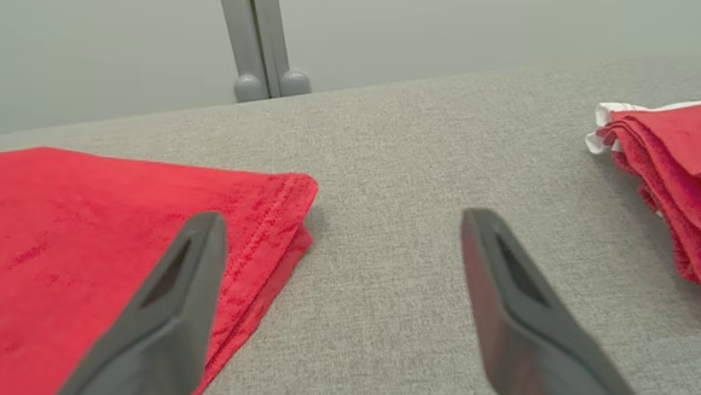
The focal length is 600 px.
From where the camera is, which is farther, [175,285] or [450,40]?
[450,40]

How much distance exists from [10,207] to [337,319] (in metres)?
0.173

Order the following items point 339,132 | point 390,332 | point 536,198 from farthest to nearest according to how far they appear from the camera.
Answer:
point 339,132 > point 536,198 > point 390,332

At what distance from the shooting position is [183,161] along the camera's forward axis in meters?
0.405

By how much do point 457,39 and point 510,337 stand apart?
773 millimetres

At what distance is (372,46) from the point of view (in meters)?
0.811

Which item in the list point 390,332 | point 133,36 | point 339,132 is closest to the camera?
point 390,332

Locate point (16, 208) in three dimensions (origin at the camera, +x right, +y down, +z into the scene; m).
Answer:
(-0.167, 0.006, 0.289)

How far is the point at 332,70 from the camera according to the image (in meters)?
0.830

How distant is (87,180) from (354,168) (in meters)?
0.160

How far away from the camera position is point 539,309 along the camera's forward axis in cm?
8.5

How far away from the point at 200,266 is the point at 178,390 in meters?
0.019

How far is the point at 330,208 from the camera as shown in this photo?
34.6 cm

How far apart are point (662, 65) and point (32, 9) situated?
2.398ft

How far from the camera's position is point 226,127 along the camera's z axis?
1.471ft

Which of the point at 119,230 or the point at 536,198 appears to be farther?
the point at 536,198

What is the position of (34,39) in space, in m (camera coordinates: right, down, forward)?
(-0.426, -0.213, 0.770)

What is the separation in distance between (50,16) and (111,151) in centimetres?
44.5

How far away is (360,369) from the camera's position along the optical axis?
10.24 inches

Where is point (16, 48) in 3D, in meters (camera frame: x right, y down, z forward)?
(-0.454, -0.202, 0.776)

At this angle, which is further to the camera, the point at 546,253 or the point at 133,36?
the point at 133,36

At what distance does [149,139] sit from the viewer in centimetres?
44.2

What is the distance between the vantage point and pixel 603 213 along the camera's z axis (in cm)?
32.9
